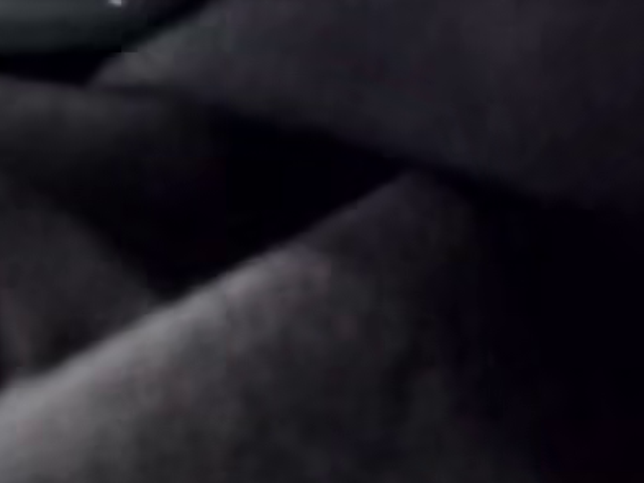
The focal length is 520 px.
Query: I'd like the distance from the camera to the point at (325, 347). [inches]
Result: around 2.2 in
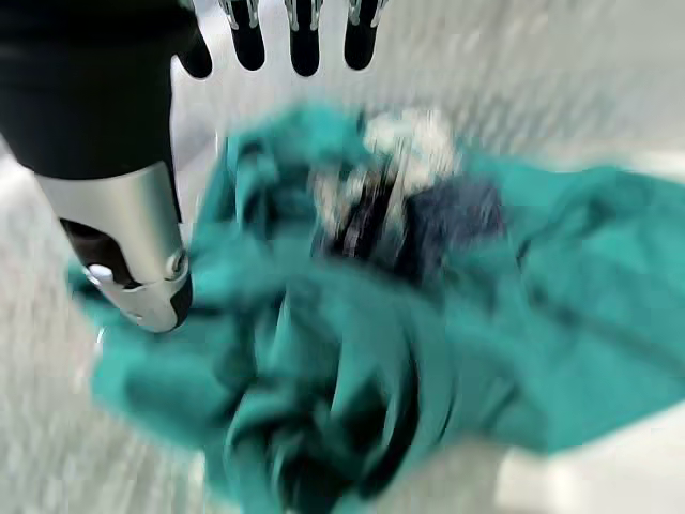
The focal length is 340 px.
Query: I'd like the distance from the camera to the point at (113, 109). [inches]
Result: around 1.5 in
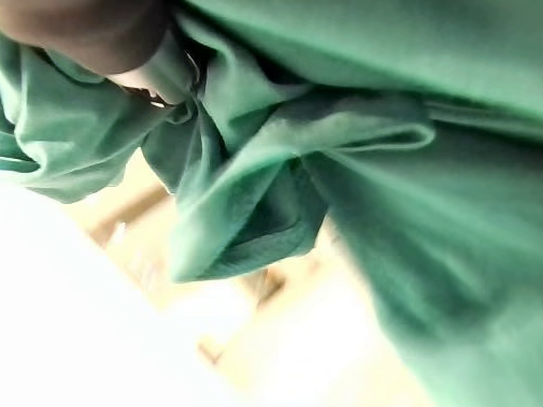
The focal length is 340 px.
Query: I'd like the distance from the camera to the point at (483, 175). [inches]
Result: around 2.9 in
